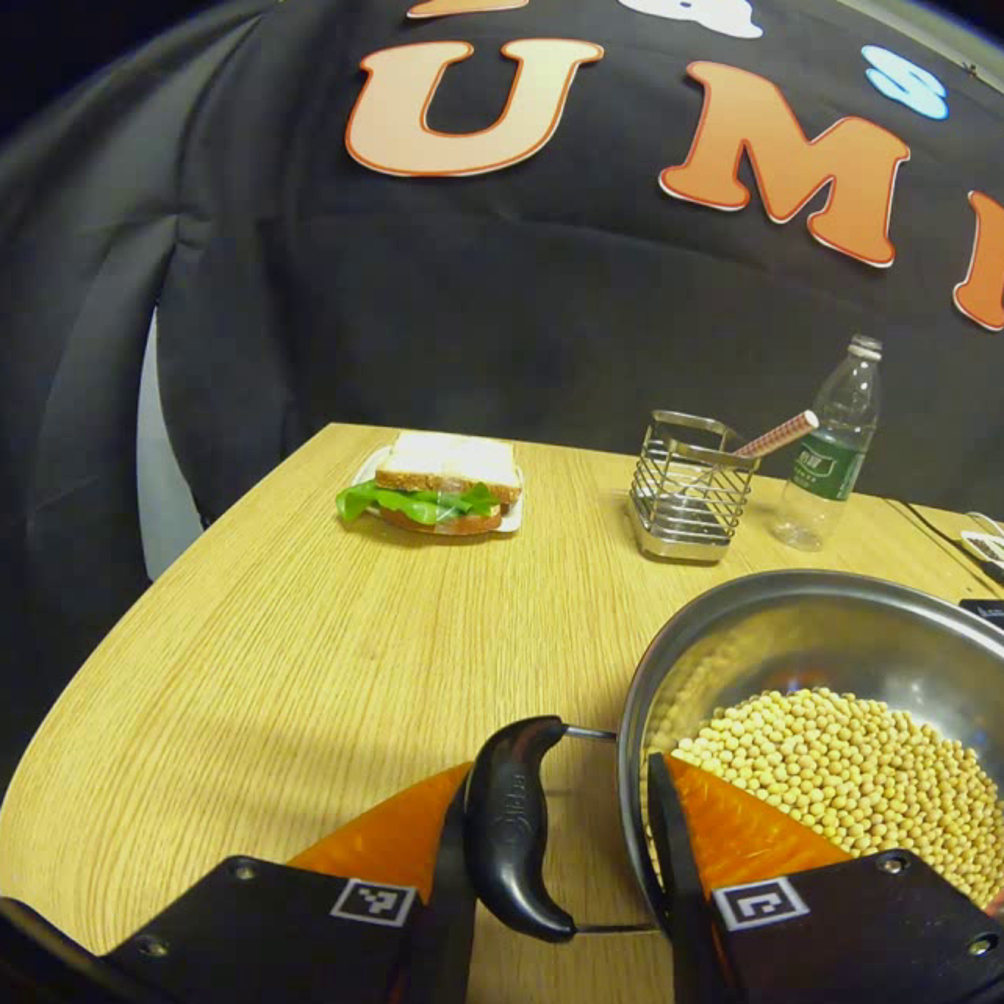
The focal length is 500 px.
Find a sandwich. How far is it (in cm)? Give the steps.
Position in the image: (446, 476)
Endpoints: (374, 475), (521, 493)
Span in the image = sqrt((521 - 374)^2 + (493 - 475)^2) = 148 px
Real span: about 10.1 cm
Depth = focal length * real span / span in the image = 500 * 10.1 / 148 = 34.1 cm
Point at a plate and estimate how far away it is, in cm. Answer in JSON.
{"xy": [516, 512], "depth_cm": 36.9}
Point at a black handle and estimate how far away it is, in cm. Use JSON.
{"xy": [502, 788], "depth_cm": 10.7}
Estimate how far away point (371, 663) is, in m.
0.221
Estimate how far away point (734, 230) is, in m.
0.494
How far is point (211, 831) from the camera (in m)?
0.117
